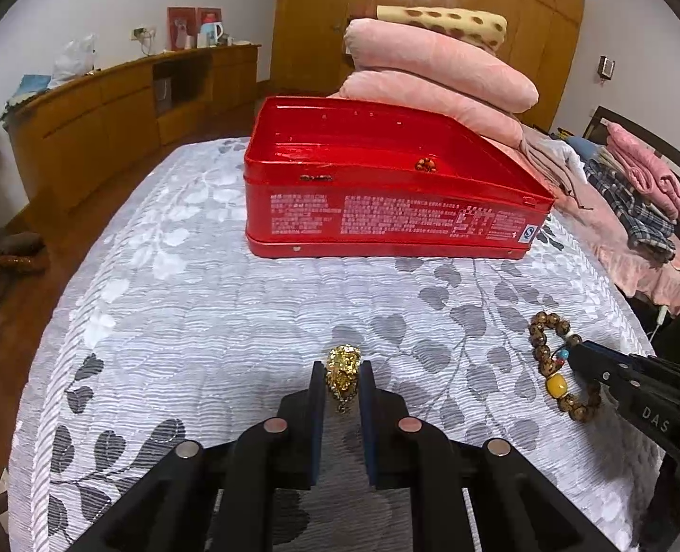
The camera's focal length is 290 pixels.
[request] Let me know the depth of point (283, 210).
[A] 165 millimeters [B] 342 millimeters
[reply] A
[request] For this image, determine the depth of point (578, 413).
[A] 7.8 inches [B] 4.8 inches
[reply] B
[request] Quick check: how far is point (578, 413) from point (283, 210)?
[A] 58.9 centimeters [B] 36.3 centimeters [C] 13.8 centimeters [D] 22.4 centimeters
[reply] D
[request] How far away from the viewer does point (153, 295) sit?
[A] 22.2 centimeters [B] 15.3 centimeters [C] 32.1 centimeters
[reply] B
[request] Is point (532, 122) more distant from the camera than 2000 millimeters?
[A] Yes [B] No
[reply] A
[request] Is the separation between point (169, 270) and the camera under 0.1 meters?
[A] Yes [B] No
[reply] B
